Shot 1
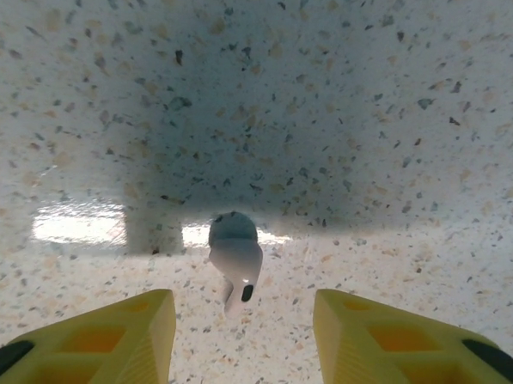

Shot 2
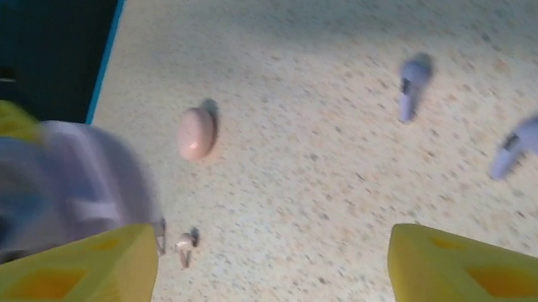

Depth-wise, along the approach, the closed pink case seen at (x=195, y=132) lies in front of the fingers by 24cm.
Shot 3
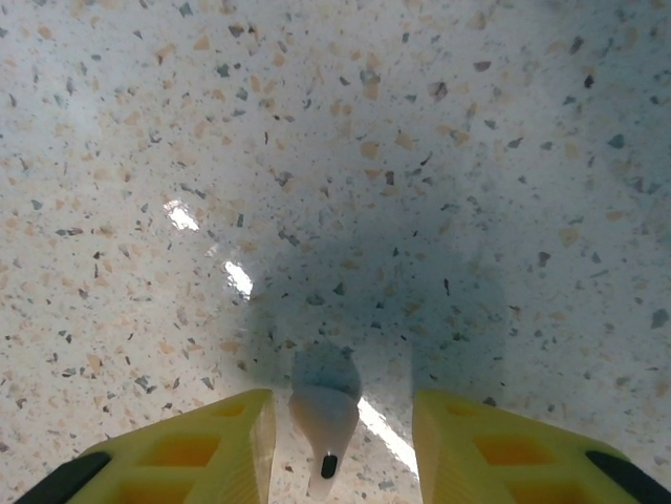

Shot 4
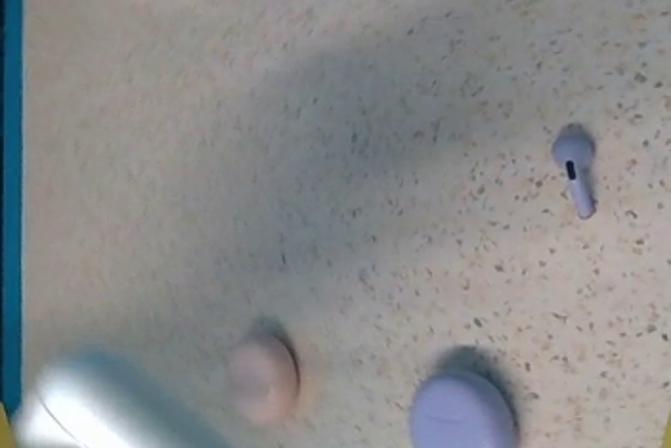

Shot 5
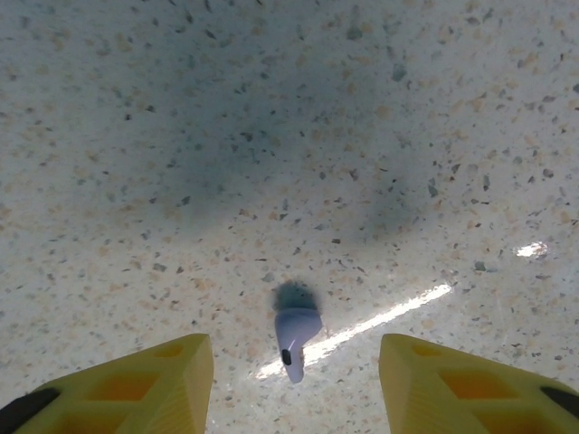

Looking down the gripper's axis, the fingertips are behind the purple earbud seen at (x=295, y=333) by 2cm.
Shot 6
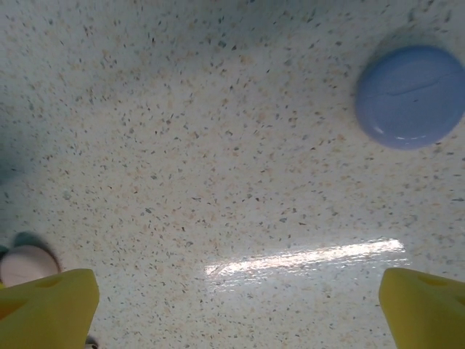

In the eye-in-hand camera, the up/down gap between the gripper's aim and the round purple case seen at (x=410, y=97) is 5cm up.
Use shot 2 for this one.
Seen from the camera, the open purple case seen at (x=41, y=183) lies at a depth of 9cm.
